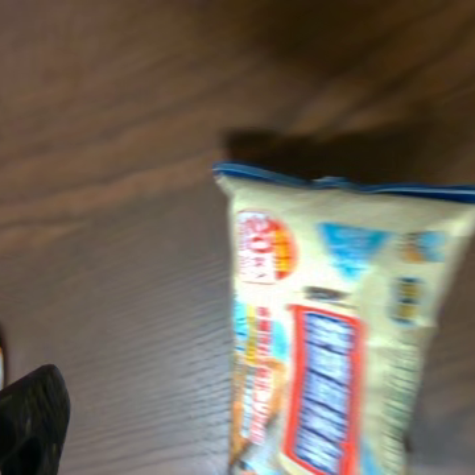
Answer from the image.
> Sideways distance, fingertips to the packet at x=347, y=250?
Right by 3.2 centimetres
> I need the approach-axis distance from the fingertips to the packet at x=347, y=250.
9.4 centimetres
